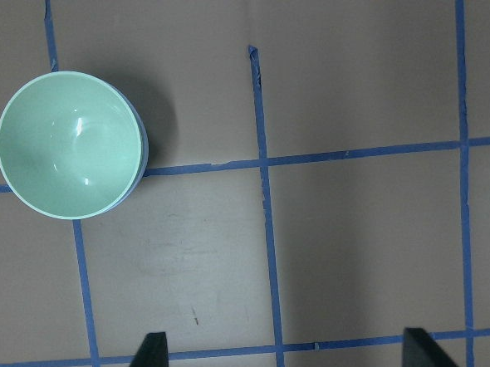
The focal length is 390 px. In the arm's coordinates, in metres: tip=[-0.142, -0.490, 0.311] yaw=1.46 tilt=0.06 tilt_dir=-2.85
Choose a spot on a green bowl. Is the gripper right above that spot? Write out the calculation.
Green bowl: pixel (73, 144)
Going straight down, the gripper lands at: (270, 231)
Error right in the image: about -0.234 m
Error up in the image: about 0.110 m
Image right, in the arm's axes = (cos(yaw), sin(yaw)) = (cos(1.46), sin(1.46)) = (0.111, 0.994)
Image up, in the arm's axes = (-sin(yaw), cos(yaw)) = (-0.994, 0.111)
Move = error right * image right + error up * image up = -0.234 * (0.111, 0.994) + 0.110 * (-0.994, 0.111) = (-0.135, -0.220) m
Goal = tip + move = (-0.142, -0.490) + (-0.135, -0.220) = (-0.277, -0.710) m
Length of the move = sqrt((-0.135)^2 + (-0.220)^2) = 0.258 m
Lined up (within 0.02 m)? 0.258 >= 0.02, so no
